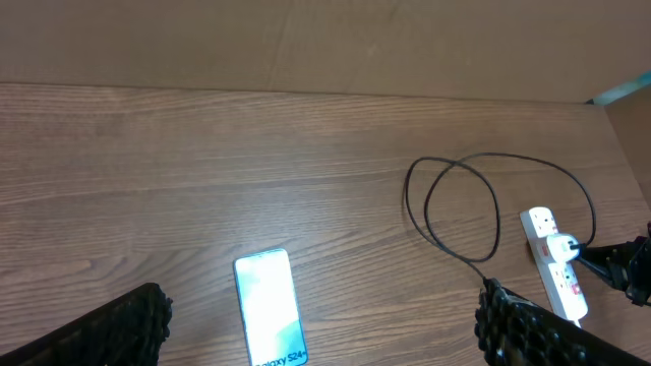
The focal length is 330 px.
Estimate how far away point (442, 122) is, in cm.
67.3
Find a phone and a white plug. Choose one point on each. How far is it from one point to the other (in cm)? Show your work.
Phone: pixel (277, 345), depth ≈ 44.0 cm
White plug: pixel (550, 243), depth ≈ 59.0 cm
Offset across the image ≈ 48.2 cm
Depth offset = 59.0 - 44.0 = 15.0 cm
Distance = √(offset across the image² + depth offset²) = √(48.2² + 15.0²) = 50.5 cm
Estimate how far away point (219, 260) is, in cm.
46.0
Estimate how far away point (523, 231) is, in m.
0.647
